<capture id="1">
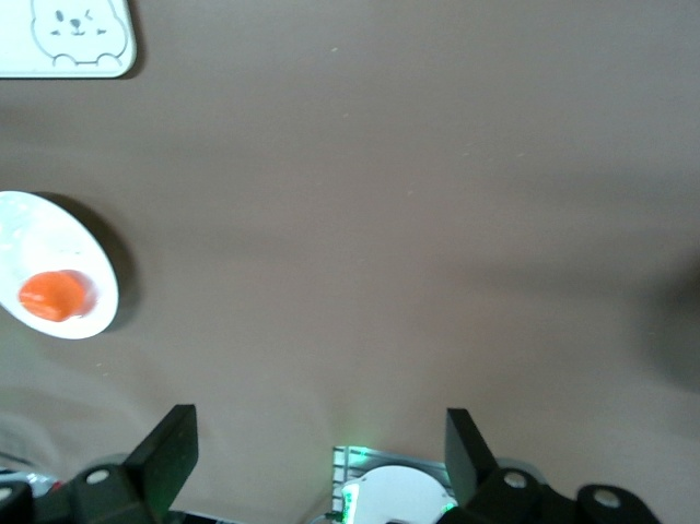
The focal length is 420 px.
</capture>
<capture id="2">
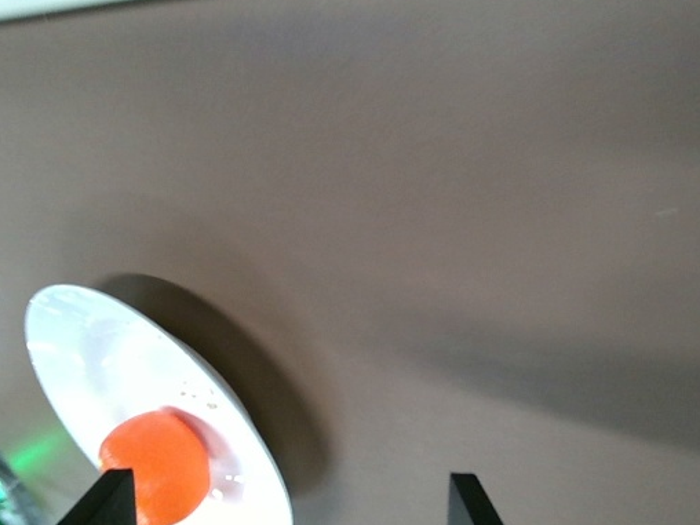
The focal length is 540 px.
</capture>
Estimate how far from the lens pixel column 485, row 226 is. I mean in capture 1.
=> Around 46.7cm.
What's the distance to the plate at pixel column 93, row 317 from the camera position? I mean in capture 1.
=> 60.7cm.
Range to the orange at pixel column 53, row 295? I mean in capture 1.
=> 56.3cm from the camera.
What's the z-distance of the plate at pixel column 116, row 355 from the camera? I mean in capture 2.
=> I'd say 34.8cm.
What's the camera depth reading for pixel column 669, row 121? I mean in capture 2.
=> About 14.7cm.
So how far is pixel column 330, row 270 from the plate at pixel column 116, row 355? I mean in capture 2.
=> The distance is about 19.6cm.
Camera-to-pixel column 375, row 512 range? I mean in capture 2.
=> 29.8cm or so.
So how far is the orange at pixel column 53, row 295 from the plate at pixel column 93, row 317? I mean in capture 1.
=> It comes to 6.3cm.
